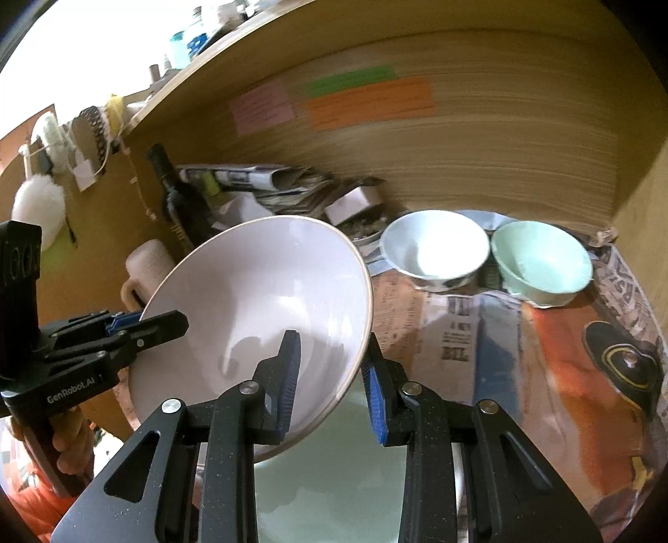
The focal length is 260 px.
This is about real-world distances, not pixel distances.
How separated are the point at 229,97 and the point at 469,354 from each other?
583 mm

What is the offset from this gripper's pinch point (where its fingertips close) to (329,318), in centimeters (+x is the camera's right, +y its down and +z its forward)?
(0.0, -1.3, 1.5)

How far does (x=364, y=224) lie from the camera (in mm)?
388

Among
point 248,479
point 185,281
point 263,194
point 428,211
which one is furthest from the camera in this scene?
point 263,194

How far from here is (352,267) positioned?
0.415 feet

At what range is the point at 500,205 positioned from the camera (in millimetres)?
330

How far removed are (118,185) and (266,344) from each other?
0.42 m

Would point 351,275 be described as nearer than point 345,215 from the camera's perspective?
Yes

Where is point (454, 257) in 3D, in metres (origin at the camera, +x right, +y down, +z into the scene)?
(0.179, -0.028, 0.329)

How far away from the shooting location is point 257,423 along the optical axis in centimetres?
6.4

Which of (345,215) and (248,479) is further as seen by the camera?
(345,215)

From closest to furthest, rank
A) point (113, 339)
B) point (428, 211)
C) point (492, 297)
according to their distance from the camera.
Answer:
point (113, 339), point (492, 297), point (428, 211)

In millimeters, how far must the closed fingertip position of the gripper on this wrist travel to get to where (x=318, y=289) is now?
39

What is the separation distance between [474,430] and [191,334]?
0.574ft

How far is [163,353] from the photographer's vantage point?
14.3 cm

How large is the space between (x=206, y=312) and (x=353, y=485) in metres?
0.18

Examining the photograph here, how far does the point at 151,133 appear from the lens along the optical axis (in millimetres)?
348

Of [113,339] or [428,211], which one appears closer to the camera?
[113,339]

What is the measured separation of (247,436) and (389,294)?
28.7cm

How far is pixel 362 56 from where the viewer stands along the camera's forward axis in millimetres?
274

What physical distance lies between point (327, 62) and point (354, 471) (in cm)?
51.3

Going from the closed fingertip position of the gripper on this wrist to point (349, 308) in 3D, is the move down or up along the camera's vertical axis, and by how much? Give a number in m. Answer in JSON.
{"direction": "up", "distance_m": 0.021}

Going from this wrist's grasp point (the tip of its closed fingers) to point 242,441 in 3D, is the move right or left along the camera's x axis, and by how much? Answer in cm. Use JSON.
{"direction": "left", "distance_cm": 2.2}

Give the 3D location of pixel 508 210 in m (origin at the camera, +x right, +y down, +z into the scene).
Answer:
(0.289, -0.105, 0.326)

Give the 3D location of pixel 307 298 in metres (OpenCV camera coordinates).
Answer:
(-0.012, 0.014, 0.161)

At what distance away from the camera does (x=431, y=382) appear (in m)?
0.21

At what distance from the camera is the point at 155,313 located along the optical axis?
15.3cm
